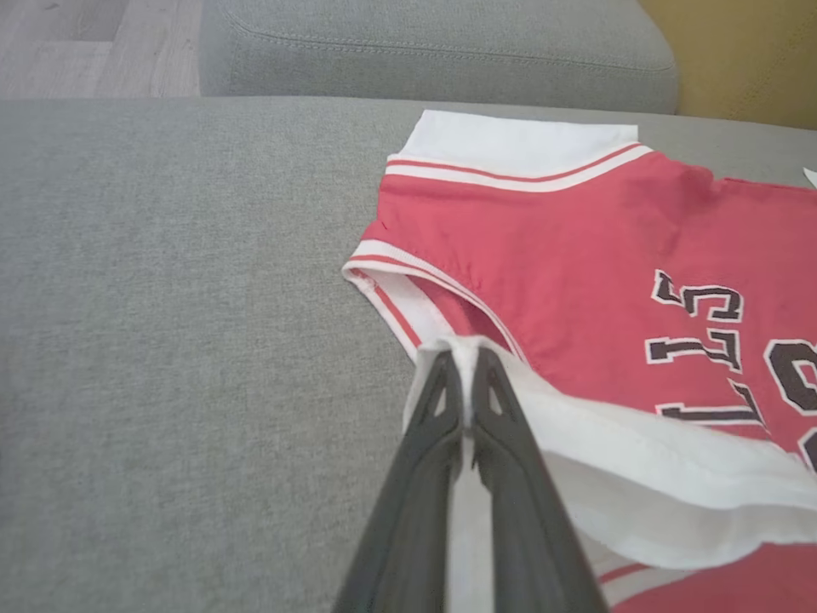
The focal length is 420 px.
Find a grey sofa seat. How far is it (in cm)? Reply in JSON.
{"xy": [574, 54], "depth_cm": 45.2}
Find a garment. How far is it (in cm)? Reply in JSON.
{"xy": [762, 312], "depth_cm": 22.8}
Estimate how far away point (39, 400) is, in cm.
14.2
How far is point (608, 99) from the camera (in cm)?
48.7
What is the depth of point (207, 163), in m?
0.218
